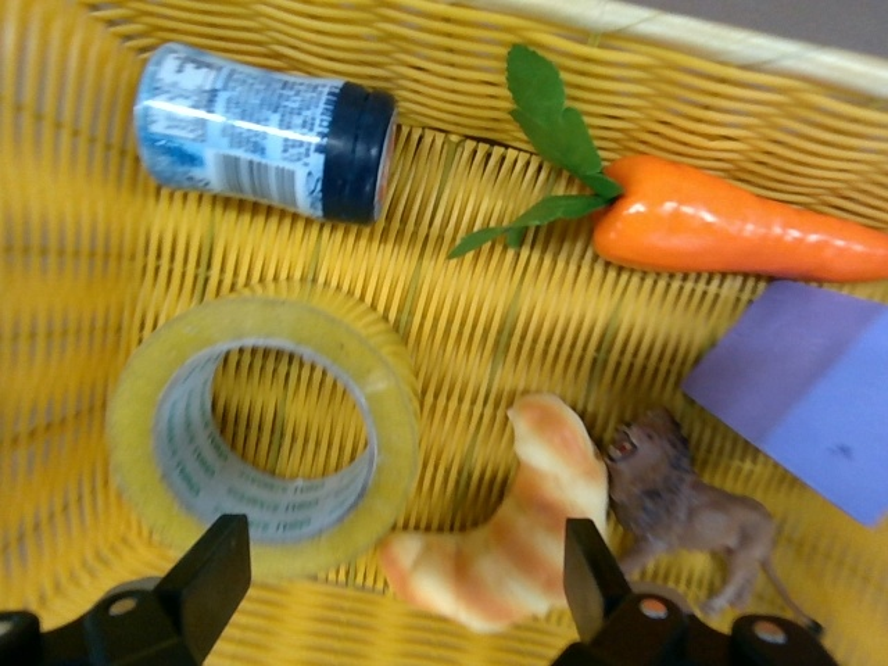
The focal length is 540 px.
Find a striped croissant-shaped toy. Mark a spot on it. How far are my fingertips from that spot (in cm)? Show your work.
Where the fingertips would meet: pixel (412, 530), depth ≈ 16.4 cm
Striped croissant-shaped toy: pixel (491, 576), depth ≈ 22.7 cm
Forward = object depth - fingertip depth = 22.7 - 16.4 = 6.3 cm
Right of the fingertips ≈ 3.0 cm
Down from the fingertips ≈ 4.3 cm
Distance = sqrt(forward^2 + right^2 + down^2) = sqrt(6.3^2 + 3.0^2 + 4.3^2) = 8.2 cm
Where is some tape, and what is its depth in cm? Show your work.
Pixel: (181, 472)
Opposite edges: (111, 451), (418, 414)
Size in pixels = sqrt((418 - 111)^2 + (451 - 414)^2) = 309 px
Actual size ≈ 11.3 cm
Depth = focal length * actual size / size in pixels = 540 * 11.3 / 309 = 19.7 cm
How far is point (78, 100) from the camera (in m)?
0.19
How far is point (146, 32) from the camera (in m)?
0.18
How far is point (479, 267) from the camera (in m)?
0.23
